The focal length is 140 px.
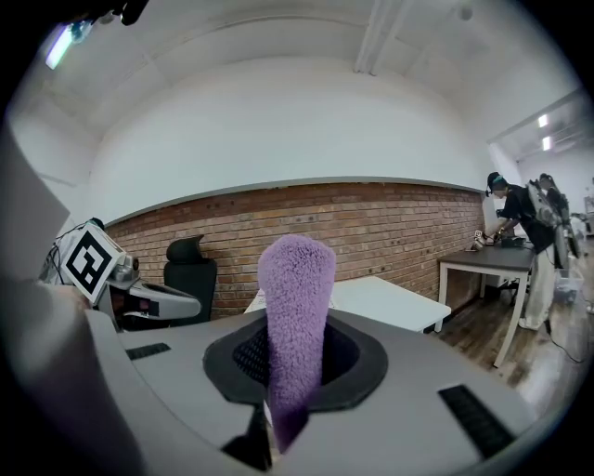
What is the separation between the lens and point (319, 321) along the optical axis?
0.219 feet

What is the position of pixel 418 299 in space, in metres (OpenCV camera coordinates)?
(0.507, 0.266, 0.461)

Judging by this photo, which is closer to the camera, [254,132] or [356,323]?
[356,323]

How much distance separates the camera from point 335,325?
0.07 m

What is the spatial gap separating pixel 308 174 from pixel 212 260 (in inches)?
29.78

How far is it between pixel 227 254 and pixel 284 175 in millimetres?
644

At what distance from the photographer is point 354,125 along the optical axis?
2.766 feet

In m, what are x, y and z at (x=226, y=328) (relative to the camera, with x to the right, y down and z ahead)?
(-0.037, 0.047, 0.060)

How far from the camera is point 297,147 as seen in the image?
32.07 inches

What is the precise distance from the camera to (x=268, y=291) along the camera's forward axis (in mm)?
70

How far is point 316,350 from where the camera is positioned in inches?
2.49

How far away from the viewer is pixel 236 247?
0.91 meters

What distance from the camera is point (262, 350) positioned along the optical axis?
64 mm

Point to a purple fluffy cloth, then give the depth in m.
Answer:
(295, 298), 0.066 m

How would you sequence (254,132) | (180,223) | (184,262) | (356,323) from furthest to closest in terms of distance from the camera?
(180,223), (254,132), (184,262), (356,323)

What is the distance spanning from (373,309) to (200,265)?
91.1cm

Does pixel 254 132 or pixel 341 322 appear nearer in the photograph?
pixel 341 322

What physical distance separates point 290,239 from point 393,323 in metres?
0.51
